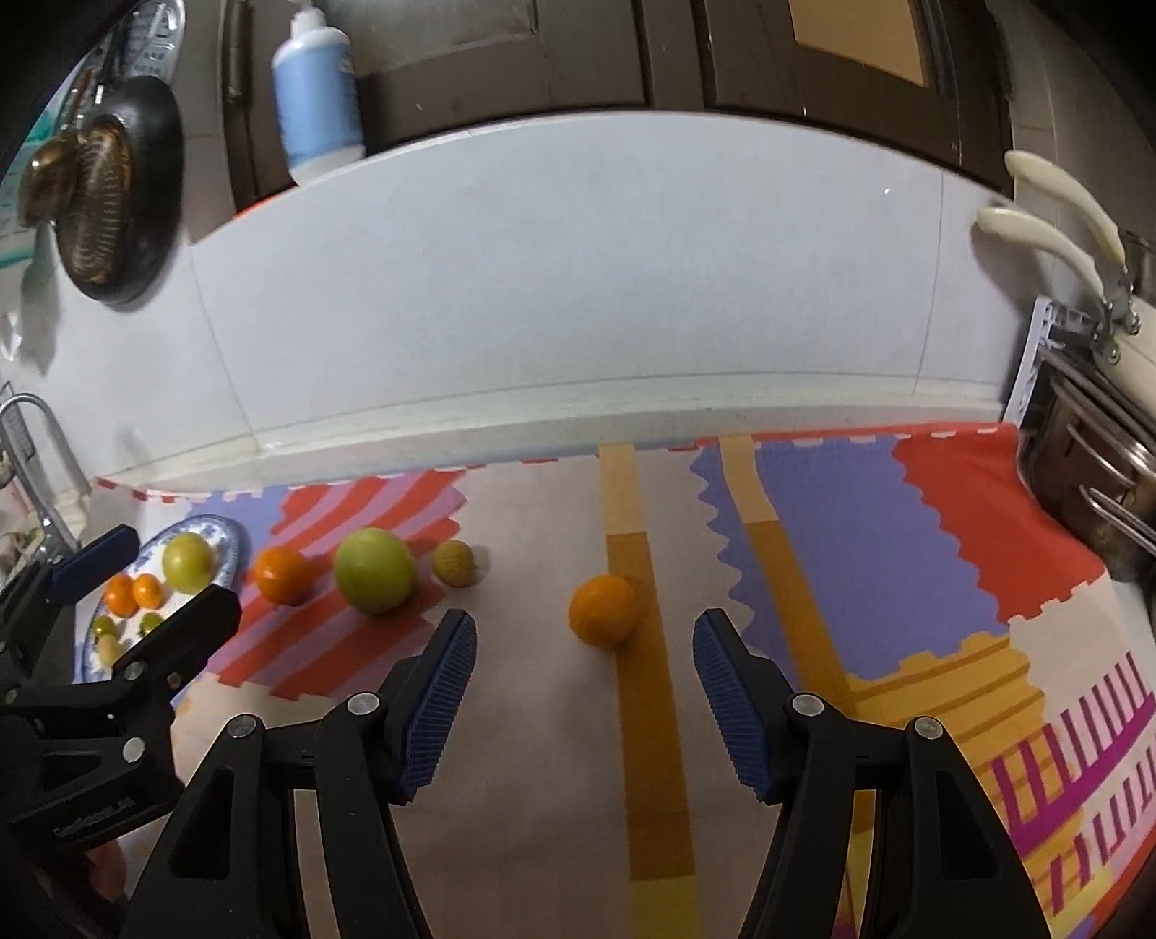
| depth of the large green fruit seen at <375, 572> | 8.7 inches |
| nearest to cam (the orange seen at <604, 607>|the blue-and-white plate) | The orange |
| the orange seen at <604, 607> width estimate | 1.4 inches |
| 3D distance between the blue-and-white plate seen at <222, 533> and the large green fruit seen at <375, 572> | 8.5 inches |
